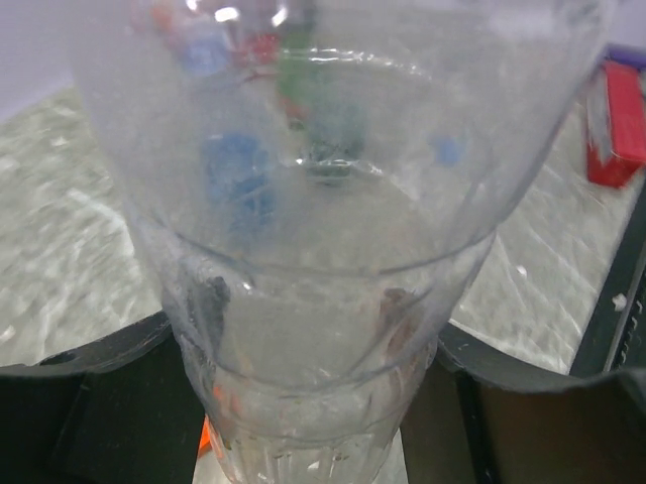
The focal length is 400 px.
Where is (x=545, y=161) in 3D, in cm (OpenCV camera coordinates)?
(28.0, -10.3, 49.0)

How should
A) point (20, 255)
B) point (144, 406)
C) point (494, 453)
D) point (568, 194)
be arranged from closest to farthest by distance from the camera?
point (494, 453), point (144, 406), point (20, 255), point (568, 194)

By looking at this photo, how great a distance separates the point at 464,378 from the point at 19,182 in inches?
21.61

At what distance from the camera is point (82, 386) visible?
6.4 cm

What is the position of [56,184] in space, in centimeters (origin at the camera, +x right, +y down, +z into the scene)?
(-31.0, -7.1, 45.6)

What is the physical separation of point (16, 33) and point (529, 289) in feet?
2.188

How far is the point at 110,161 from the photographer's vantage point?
45.5 centimetres

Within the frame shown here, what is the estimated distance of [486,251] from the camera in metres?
0.415

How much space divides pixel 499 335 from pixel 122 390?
361 millimetres

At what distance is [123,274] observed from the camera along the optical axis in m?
0.394

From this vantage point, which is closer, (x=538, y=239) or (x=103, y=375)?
(x=103, y=375)

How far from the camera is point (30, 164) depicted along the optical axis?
47.0 cm

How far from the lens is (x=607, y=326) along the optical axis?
37.8 centimetres

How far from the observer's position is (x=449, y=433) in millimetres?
80

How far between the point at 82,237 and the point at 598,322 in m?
0.532

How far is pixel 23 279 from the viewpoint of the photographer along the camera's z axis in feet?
1.279

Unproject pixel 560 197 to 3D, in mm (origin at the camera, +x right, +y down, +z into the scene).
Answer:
(280, -56, 459)

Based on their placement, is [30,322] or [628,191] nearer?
[30,322]

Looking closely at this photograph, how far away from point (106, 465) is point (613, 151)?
1.780 ft

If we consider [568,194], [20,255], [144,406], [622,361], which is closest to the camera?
[144,406]

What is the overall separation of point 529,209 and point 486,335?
0.171 meters

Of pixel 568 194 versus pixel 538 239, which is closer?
pixel 538 239

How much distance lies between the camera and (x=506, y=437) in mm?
58
